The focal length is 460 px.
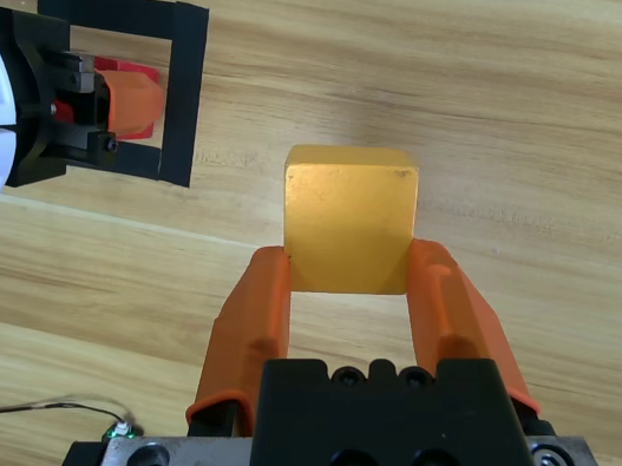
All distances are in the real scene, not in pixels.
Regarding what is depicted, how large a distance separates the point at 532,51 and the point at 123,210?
255 mm

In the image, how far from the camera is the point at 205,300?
30.0 cm

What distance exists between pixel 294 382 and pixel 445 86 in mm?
214

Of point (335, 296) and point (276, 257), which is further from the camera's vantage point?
point (335, 296)

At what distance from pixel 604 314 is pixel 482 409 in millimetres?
241

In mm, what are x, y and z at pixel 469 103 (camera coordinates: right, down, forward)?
(87, -71, 249)

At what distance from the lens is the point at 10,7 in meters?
0.275

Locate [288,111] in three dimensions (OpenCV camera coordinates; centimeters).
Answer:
(-1.3, -6.9, 26.4)

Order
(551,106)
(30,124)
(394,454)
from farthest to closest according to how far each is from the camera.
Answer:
(551,106)
(30,124)
(394,454)

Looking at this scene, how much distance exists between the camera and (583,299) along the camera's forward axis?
26.4cm

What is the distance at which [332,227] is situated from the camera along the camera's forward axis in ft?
0.471

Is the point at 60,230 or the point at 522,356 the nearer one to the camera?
the point at 522,356

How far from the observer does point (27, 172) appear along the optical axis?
189mm

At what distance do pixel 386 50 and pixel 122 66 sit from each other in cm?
14.2

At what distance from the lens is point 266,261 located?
5.39 inches

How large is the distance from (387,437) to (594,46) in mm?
249

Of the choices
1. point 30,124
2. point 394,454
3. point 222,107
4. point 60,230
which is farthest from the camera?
point 60,230

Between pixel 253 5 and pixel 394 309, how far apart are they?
7.61 inches

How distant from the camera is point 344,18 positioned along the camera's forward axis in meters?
0.249

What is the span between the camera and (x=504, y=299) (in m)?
0.271

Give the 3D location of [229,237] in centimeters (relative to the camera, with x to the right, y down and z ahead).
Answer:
(-5.0, 0.3, 28.8)

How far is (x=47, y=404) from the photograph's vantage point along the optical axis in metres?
0.337

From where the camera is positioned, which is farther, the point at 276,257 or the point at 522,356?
the point at 522,356
